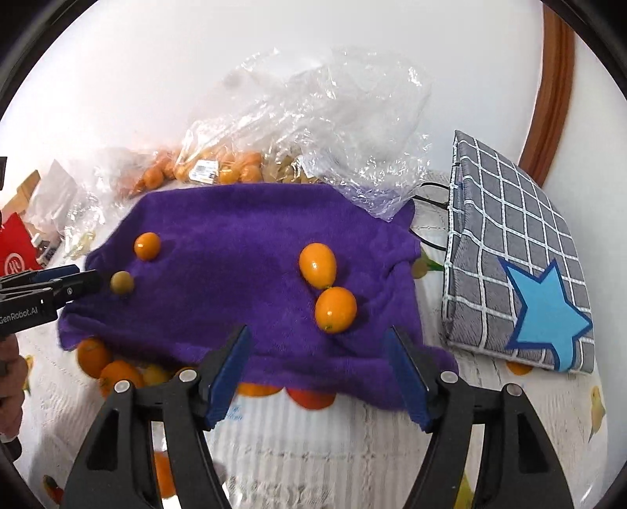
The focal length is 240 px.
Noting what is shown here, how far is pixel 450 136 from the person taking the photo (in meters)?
0.367

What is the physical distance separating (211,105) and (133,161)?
0.170 metres

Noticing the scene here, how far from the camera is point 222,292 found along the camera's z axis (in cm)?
20.7

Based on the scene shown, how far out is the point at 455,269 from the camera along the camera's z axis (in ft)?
0.682

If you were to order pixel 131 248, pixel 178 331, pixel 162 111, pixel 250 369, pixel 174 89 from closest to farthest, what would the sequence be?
pixel 250 369
pixel 178 331
pixel 131 248
pixel 174 89
pixel 162 111

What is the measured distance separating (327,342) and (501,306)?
0.544 feet

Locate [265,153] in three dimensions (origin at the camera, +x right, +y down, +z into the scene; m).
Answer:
(-0.079, -0.171, 0.334)

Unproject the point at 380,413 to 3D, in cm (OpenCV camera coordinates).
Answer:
(4.5, 10.4, 14.5)

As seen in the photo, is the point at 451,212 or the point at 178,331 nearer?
the point at 178,331

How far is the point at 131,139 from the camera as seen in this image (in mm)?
373

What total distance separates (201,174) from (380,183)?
27.1cm

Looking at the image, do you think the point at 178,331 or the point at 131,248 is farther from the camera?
the point at 131,248

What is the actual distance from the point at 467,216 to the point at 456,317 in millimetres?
118

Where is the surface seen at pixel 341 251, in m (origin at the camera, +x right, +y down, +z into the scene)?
(0.023, -0.015, 0.242)

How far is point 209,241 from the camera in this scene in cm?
25.1

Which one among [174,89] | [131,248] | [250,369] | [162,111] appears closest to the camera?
[250,369]

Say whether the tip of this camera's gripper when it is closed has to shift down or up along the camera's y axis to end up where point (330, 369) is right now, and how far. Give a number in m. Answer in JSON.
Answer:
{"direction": "down", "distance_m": 0.026}

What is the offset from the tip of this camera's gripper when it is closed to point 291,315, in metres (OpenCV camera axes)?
(-0.022, 0.003, 0.064)

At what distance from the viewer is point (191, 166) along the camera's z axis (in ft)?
1.119

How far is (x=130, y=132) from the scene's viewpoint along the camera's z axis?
0.360 meters

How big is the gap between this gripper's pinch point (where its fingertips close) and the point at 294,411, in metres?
0.070

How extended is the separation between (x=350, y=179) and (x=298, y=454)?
26.3cm

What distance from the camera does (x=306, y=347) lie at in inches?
6.91

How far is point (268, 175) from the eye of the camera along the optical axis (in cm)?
32.1

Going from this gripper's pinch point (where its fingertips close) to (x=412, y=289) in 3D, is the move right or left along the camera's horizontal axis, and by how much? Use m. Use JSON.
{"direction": "right", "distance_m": 0.072}

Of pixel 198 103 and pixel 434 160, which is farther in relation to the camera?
pixel 434 160
